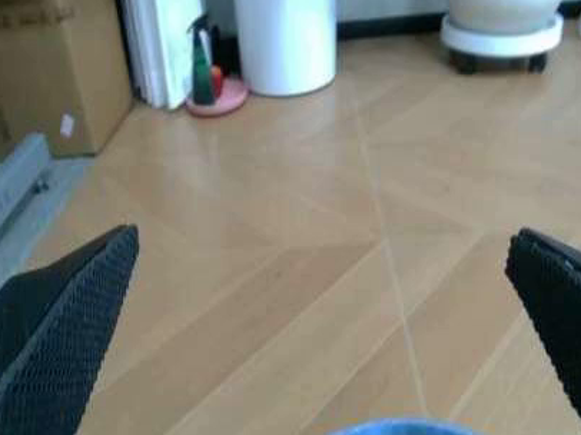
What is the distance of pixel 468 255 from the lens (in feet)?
3.003

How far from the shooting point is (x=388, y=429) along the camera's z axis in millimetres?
355

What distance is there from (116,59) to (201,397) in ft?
3.615

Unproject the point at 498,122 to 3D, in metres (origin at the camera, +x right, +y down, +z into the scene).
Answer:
(0.597, -0.204, 1.329)

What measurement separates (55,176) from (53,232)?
25.4cm

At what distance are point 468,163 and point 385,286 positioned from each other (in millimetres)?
456

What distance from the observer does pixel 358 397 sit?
693 mm

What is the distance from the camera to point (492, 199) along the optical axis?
1049mm

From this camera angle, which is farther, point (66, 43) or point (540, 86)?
point (540, 86)

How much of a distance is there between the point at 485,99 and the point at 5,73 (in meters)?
1.426

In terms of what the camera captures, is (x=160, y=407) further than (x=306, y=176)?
No

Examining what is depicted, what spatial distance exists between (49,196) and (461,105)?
1.216 meters

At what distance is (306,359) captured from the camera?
0.753 meters

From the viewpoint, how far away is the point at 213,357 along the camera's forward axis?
2.536 ft

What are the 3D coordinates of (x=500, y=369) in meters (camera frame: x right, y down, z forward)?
(0.324, 0.177, 0.708)

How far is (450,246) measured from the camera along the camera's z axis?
36.82 inches

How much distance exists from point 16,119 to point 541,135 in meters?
1.482

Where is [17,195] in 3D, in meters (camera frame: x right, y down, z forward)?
(-0.677, -0.041, 1.131)

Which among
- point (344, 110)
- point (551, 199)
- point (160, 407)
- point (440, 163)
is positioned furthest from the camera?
point (344, 110)

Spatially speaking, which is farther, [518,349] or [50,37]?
[50,37]

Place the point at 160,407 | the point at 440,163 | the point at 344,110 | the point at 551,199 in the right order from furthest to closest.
the point at 344,110 > the point at 440,163 > the point at 551,199 > the point at 160,407

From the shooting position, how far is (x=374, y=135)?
133.5cm

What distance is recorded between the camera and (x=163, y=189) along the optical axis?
1.210m
